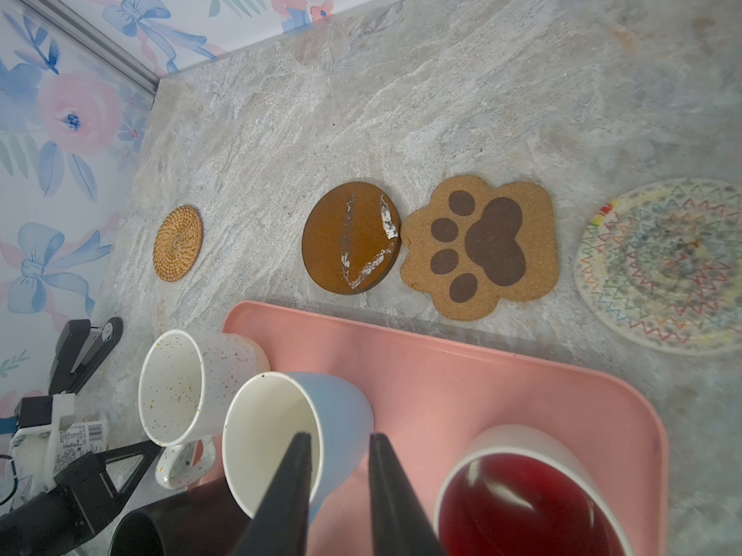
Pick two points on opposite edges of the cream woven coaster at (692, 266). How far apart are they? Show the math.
True size ≈ 10.8 cm
Opposite edges: (684, 355), (700, 178)
Apparent size = √((700 - 684)² + (355 - 178)²) = 178 px
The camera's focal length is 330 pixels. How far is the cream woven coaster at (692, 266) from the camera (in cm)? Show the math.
Distance from the camera = focal length × true size / apparent size = 330 × 10.8 / 178 = 20.0 cm
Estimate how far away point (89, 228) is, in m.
0.620
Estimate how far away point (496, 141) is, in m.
0.292
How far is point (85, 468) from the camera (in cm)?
31.5
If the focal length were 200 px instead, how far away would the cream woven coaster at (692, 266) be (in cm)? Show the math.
Distance from the camera = focal length × true size / apparent size = 200 × 10.8 / 178 = 12.1 cm
